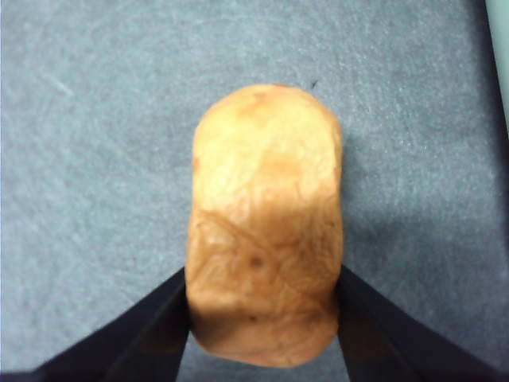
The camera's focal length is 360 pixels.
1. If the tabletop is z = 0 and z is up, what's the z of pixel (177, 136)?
0.0 cm
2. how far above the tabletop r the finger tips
2.3 cm
